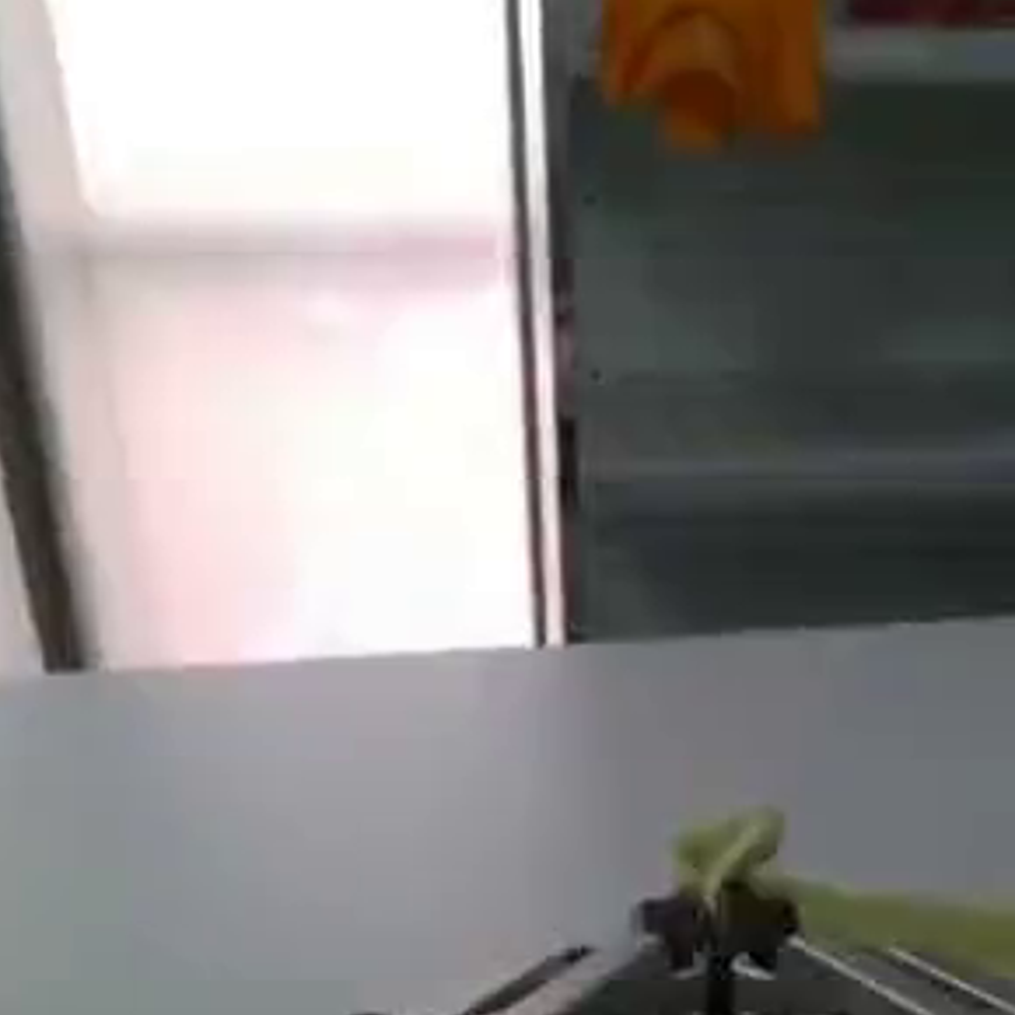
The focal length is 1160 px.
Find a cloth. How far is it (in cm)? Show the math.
Pixel: (712, 47)
Edge pixels: (603, 61), (820, 61)
Span in the image = 820 − 603 = 217 px
True span ≈ 17.7 cm
Distance = focal length × true span ÷ span in the image = 1160 × 17.7 ÷ 217 = 94.6 cm
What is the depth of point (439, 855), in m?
0.37
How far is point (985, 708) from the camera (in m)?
0.46
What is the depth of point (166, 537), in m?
1.63
